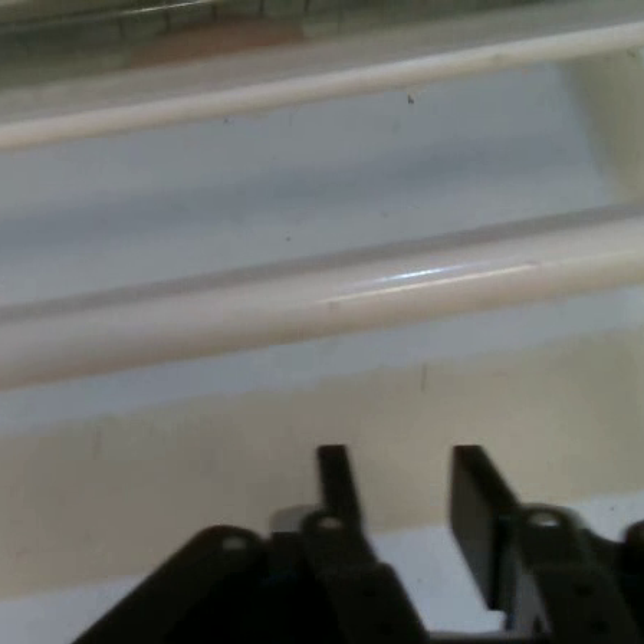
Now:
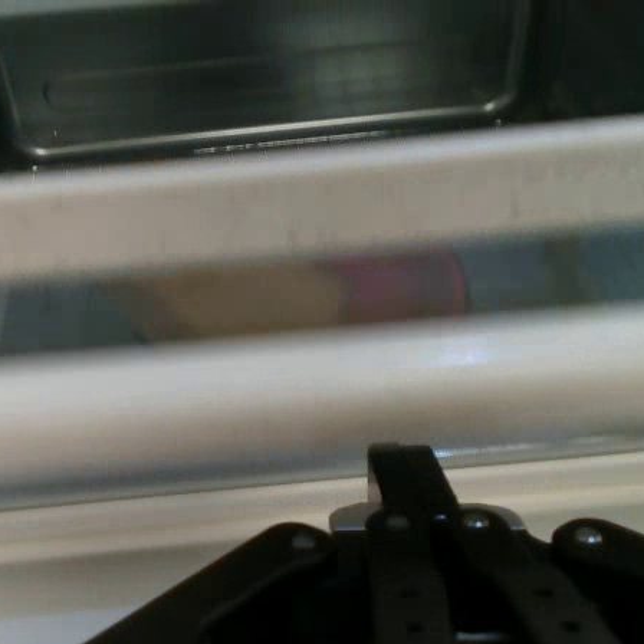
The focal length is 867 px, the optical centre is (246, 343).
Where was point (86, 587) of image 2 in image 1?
out of view
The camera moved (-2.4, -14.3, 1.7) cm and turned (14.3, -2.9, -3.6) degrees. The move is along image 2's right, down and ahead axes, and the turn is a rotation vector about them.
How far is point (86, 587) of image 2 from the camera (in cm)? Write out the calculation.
Same point in image 1: out of view, so can't triangulate
Depth by eye ≈ 42.9 cm
